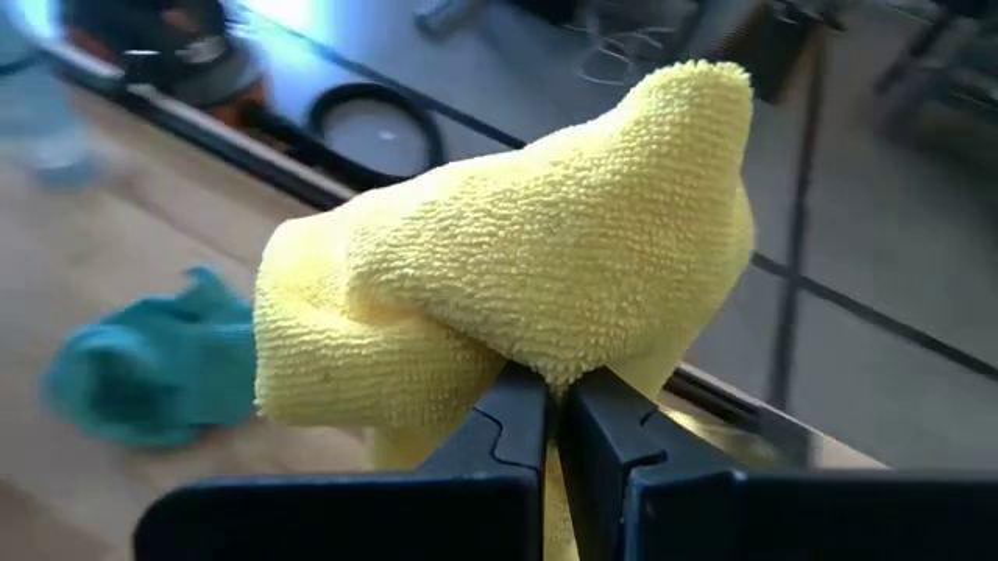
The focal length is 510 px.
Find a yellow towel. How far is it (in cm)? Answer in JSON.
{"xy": [549, 362], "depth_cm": 9.1}
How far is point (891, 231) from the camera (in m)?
2.267
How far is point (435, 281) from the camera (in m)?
0.097
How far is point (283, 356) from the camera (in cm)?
10.8
